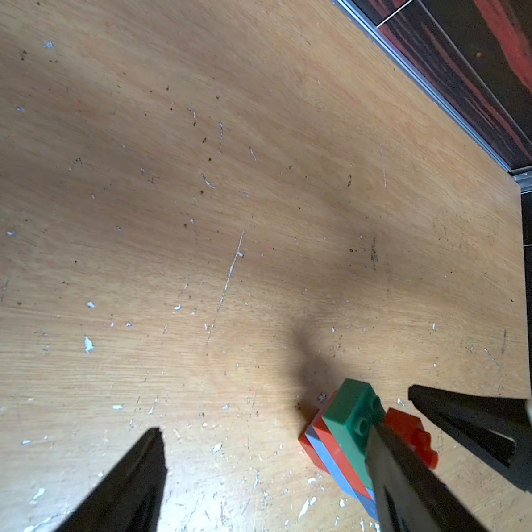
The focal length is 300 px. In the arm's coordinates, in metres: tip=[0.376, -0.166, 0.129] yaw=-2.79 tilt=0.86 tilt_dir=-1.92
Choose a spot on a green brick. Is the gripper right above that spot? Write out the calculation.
Green brick: at (355, 411)
Spot straight below the gripper: (149, 381)
Error right in the picture ≈ 0.104 m
Error up in the picture ≈ -0.018 m
Picture right, in the arm's axes = (cos(yaw), sin(yaw)) = (cos(-2.79), sin(-2.79)) = (-0.939, -0.344)
Picture up, in the arm's axes = (-sin(yaw), cos(yaw)) = (0.344, -0.939)
Move = error right · picture right + error up · picture up = 0.104 · (-0.939, -0.344) + (-0.018) · (0.344, -0.939) = (-0.104, -0.019) m
Target = tip + move = (0.376, -0.166) + (-0.104, -0.019) = (0.272, -0.185) m
Distance to move = √((-0.104)² + (-0.019)²) = 0.106 m
Lined up (within 0.02 m)? 0.106 ≥ 0.02, so no
